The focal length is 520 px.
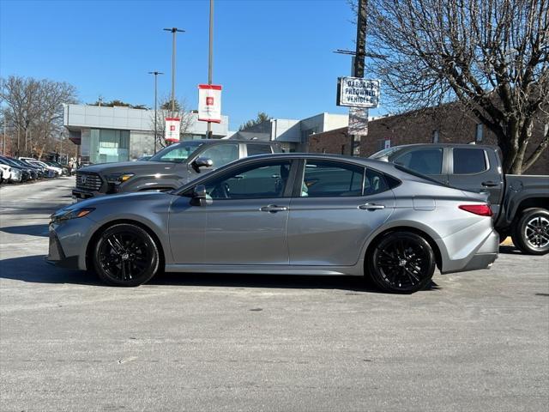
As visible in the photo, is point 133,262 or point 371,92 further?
point 371,92

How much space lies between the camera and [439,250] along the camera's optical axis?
6.05 meters

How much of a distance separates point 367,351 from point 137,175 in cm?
625

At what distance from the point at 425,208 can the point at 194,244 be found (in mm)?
2696

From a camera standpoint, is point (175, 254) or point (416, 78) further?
point (416, 78)

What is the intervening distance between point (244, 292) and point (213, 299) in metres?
0.48

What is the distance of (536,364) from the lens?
4.25 metres

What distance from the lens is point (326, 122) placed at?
2260 inches

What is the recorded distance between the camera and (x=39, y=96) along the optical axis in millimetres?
78938

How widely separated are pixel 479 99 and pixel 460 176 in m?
4.44

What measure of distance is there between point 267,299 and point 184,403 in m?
2.48

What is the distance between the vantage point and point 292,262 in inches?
236

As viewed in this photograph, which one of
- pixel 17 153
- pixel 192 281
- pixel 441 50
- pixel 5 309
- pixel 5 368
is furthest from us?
pixel 17 153

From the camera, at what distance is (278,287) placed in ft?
21.1

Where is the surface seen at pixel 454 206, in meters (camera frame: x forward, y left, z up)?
(6.09, -2.10, -0.01)

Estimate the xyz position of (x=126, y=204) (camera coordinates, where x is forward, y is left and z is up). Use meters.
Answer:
(6.09, 1.73, 0.02)

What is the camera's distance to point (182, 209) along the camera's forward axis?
6.04 metres

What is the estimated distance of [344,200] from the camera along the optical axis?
19.8 feet

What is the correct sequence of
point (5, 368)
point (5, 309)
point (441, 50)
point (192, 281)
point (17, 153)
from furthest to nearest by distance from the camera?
1. point (17, 153)
2. point (441, 50)
3. point (192, 281)
4. point (5, 309)
5. point (5, 368)

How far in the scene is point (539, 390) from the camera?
3770 mm

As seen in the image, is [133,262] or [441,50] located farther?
[441,50]

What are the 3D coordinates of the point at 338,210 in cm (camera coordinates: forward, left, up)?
(596, -73, -5)

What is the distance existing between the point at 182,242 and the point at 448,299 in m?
3.16
